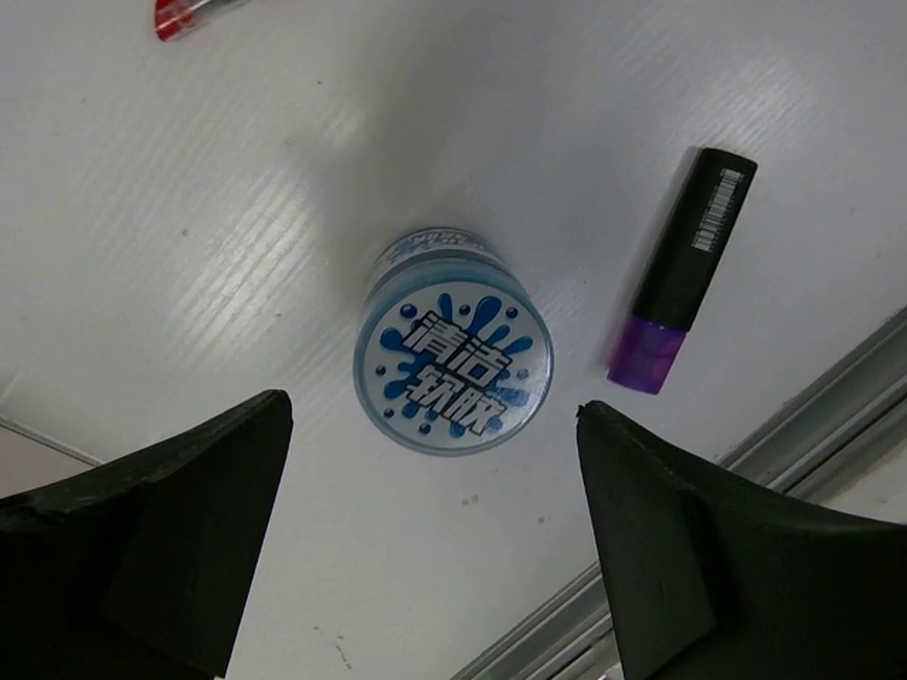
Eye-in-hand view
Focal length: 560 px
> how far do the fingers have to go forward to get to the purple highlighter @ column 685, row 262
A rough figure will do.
approx. 0.09 m
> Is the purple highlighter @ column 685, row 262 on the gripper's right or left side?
right
